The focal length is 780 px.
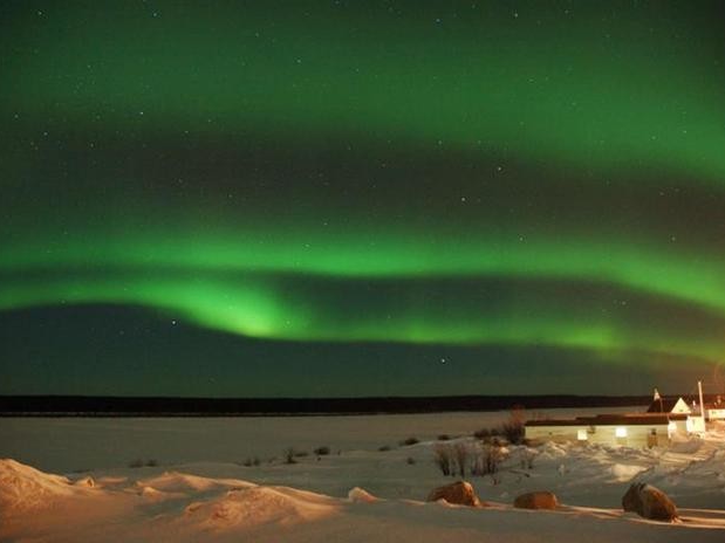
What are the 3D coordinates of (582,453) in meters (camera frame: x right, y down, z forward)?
(10.69, 8.85, 37.72)

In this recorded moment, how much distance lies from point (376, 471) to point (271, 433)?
42.7 meters

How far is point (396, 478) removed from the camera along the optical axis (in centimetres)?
3089

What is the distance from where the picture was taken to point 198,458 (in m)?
46.0

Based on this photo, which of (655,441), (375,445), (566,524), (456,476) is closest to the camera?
(566,524)

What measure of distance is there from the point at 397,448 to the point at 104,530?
36.7 m

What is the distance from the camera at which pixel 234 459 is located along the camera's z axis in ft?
146

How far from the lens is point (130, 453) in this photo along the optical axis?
4964 cm

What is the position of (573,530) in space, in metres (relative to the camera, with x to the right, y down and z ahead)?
(2.72, 3.35, 10.01)

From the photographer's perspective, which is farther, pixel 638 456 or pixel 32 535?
pixel 638 456

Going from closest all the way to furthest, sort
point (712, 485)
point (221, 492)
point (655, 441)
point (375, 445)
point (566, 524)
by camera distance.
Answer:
point (566, 524), point (221, 492), point (712, 485), point (655, 441), point (375, 445)

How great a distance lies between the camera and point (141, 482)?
17467 mm

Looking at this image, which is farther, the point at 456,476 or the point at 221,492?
the point at 456,476

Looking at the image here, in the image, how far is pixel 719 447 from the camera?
40130 millimetres

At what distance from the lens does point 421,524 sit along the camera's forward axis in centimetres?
1054

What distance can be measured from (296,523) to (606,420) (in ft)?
145

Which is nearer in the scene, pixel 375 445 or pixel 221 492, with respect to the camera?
pixel 221 492

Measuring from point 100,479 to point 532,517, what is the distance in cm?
1464

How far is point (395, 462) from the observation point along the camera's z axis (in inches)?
1440

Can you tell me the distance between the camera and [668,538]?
9.61 m

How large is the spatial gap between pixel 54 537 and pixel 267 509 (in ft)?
9.43

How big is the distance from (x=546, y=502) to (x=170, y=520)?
7167 millimetres

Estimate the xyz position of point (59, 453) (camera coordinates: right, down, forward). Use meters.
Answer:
(-18.70, 11.23, 47.99)
